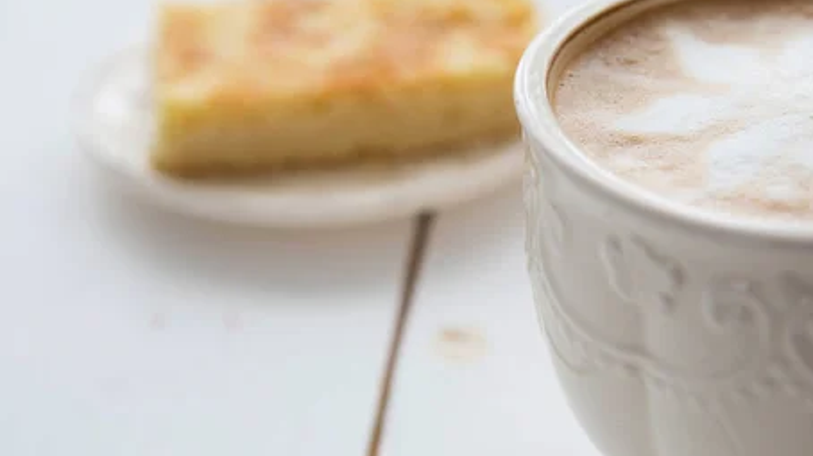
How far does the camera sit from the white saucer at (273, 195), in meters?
I'd say 0.500 m.

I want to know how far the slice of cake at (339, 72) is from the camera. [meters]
Estimated at 0.516 m.

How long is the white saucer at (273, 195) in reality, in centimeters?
11.5 cm, roughly.

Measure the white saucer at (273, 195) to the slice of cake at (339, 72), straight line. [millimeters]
Just about 40 mm.

